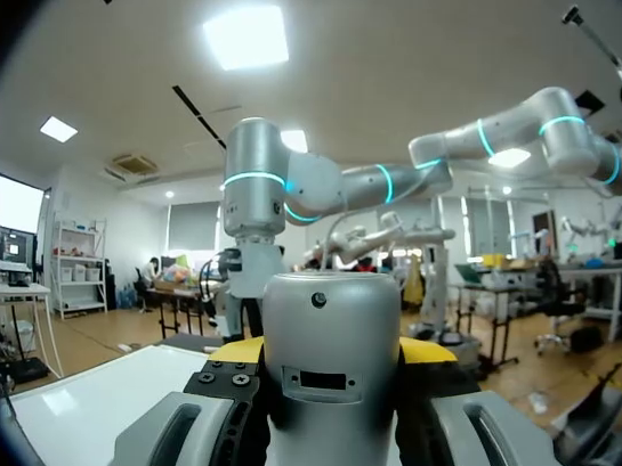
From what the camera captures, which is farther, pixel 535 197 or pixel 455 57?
pixel 535 197

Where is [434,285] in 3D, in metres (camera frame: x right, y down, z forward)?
(1.077, 0.467, 1.900)

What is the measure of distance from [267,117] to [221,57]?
112.9 centimetres

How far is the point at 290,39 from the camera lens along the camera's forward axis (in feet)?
4.774

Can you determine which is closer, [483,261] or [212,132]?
[212,132]

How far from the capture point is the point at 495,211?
4057 millimetres

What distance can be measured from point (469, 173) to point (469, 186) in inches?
25.28

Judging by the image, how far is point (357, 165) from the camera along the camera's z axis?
12.865 ft

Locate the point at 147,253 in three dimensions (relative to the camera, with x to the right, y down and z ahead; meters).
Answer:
(-3.770, 0.449, 4.629)

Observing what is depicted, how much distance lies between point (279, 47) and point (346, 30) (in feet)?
1.754

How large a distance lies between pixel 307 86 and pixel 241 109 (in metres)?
0.818

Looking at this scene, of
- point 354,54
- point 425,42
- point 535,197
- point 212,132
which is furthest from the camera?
point 535,197

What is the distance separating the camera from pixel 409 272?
4082 mm

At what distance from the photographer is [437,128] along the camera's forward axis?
258.9cm

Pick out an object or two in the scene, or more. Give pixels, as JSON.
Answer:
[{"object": "probe", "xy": [331, 400]}]

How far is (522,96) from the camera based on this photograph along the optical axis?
1.518 m

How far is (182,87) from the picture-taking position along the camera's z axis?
1.838 metres

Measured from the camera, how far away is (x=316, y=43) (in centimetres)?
151.0
